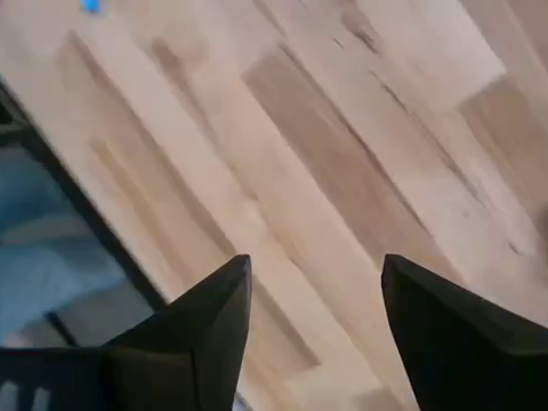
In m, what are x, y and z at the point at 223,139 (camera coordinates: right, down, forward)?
(-0.038, -0.049, 0.279)

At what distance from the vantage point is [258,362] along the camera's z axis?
1.071 ft

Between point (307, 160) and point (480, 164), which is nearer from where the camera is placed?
point (480, 164)

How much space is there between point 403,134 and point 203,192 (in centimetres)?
15.7

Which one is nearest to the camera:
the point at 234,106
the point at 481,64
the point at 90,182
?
the point at 481,64

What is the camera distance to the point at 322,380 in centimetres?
30.8

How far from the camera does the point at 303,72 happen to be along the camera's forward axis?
0.245m

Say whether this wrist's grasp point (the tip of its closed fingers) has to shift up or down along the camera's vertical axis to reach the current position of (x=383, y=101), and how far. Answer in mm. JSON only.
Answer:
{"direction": "up", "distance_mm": 85}

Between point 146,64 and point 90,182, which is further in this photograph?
point 90,182

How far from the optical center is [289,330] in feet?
1.003

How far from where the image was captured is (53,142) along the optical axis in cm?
33.9

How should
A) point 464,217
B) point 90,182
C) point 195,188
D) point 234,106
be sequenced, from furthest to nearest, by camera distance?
point 90,182 > point 195,188 > point 234,106 > point 464,217

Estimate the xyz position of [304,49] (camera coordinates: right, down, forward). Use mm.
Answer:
(20, -102, 241)

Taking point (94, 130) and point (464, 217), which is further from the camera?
point (94, 130)

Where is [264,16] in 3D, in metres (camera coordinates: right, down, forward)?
(-0.006, -0.125, 0.244)

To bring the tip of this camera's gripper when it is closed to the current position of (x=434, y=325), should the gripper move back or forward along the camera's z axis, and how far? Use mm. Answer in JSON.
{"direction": "back", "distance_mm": 34}

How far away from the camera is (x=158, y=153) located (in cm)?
30.3

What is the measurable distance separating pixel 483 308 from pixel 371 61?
194mm

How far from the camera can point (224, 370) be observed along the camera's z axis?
77 mm

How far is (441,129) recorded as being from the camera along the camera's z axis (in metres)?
0.225

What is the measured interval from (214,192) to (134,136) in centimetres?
8.3

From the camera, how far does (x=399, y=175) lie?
0.241 meters

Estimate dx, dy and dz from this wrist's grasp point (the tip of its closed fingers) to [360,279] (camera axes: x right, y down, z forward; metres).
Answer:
(0.050, 0.036, 0.162)

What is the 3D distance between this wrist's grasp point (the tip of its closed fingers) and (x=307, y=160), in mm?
160

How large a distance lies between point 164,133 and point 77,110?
0.088 meters

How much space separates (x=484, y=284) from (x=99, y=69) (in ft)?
1.080

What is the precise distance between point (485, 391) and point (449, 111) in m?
0.197
